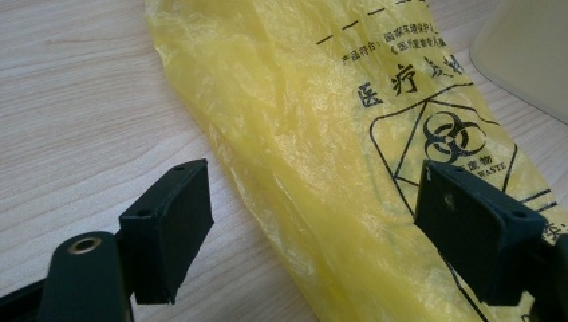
**Is the bin at pixel column 529, row 54 nearer than 6.4 cm to the camera or not?**
No

**Which one is closer up, the surface at column 219, row 244 or the bag at pixel column 322, row 134?**
surface at column 219, row 244

**Could you estimate how far the surface at column 517, row 86 is from the camera, in centimetres? Leave out the unit.**
17.2

**I need to know: is the surface at column 259, row 201 over 8 cm from the camera?**
Yes

